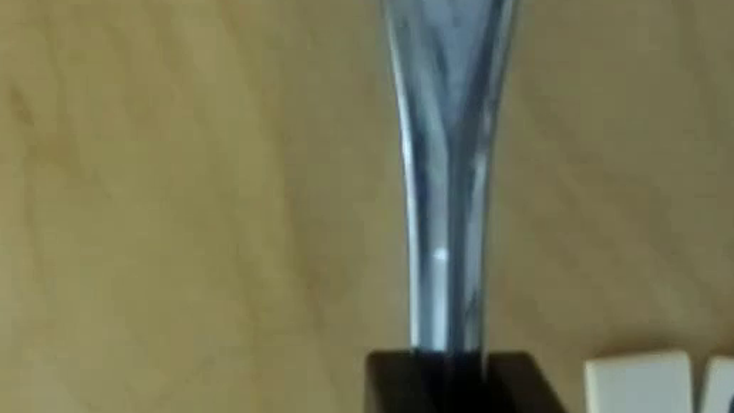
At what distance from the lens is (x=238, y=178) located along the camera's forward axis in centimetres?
19.2

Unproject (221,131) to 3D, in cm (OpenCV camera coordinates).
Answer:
(-2.7, -1.4, 19.1)

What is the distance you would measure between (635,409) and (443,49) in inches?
3.25

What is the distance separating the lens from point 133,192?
0.625 ft

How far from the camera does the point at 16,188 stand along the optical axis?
18.9 cm

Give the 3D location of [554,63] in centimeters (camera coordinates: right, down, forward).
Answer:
(3.3, -2.5, 19.6)

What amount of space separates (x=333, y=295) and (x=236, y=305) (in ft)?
0.06

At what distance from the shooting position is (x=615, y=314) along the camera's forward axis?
200mm

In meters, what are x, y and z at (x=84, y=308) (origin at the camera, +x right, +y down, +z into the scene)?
(-0.053, 0.019, 0.191)

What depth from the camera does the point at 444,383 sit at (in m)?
0.16

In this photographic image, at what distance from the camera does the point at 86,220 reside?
7.48 inches

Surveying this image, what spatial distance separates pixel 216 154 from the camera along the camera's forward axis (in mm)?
191

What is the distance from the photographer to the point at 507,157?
0.644 feet

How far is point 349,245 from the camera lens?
19.5 cm

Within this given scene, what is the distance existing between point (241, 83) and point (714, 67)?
86mm

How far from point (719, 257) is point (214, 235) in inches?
3.70

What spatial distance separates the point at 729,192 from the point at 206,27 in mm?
100
